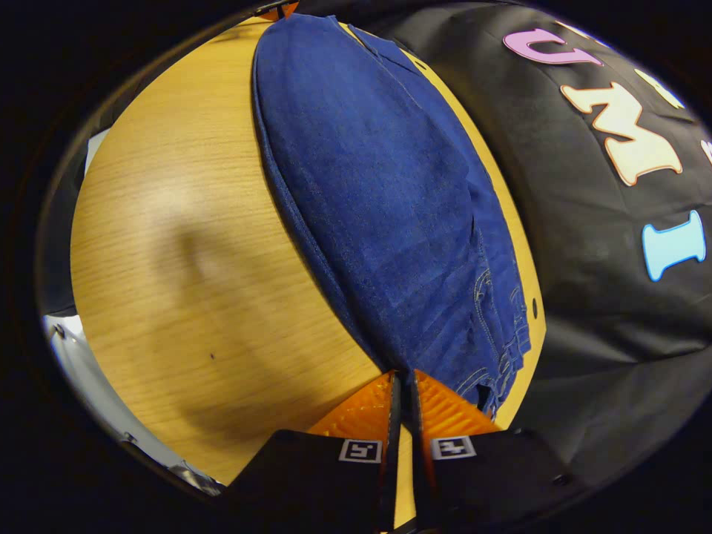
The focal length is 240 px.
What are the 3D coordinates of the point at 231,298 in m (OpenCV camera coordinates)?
(-0.058, 0.016, 0.097)

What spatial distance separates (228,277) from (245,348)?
0.121 ft

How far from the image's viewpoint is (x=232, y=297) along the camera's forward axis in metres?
0.097

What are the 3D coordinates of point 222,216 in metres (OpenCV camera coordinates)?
(-0.066, -0.027, 0.100)

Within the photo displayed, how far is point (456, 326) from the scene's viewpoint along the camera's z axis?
0.187 m

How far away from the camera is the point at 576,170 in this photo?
0.342 metres

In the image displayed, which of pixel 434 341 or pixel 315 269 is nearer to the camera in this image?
pixel 315 269

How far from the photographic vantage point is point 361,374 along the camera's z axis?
127 mm

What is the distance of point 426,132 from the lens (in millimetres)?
210

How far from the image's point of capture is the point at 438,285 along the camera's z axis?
0.594 feet

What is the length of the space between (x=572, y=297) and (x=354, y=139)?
696 mm

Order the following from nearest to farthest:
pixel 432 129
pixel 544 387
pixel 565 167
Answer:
pixel 432 129 → pixel 565 167 → pixel 544 387

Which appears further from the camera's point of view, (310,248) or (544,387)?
(544,387)

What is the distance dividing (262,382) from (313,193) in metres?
0.113

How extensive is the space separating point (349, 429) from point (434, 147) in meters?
0.270

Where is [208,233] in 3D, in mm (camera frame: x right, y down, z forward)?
(-70, -18, 95)

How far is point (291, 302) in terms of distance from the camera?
115mm

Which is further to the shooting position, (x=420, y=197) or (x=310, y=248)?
(x=420, y=197)

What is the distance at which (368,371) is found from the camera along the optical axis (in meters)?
0.130

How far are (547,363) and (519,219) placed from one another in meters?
0.571

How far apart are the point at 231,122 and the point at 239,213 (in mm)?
72

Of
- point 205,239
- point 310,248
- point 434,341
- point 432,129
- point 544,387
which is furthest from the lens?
point 544,387

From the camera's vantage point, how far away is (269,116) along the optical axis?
0.111 meters
